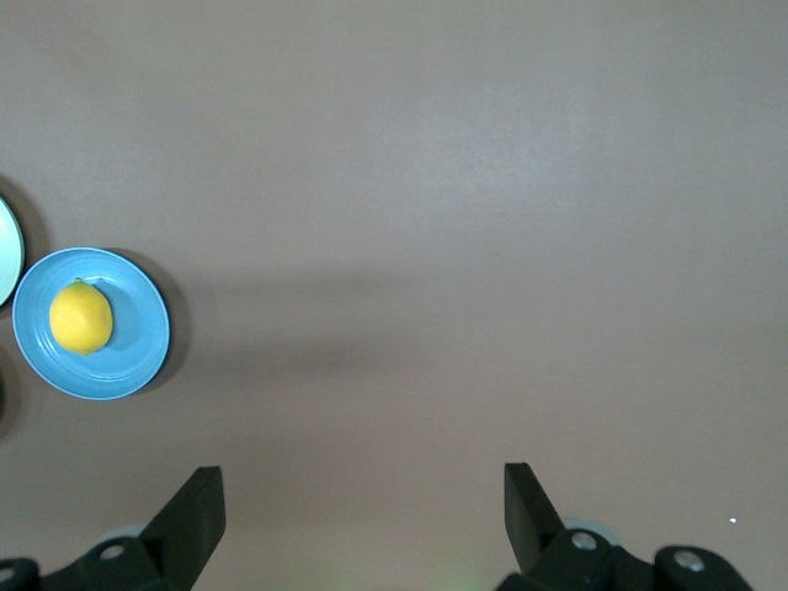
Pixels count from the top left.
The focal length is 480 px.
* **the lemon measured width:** 8 cm.
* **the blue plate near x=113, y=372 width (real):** 19 cm.
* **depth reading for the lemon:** 55 cm.
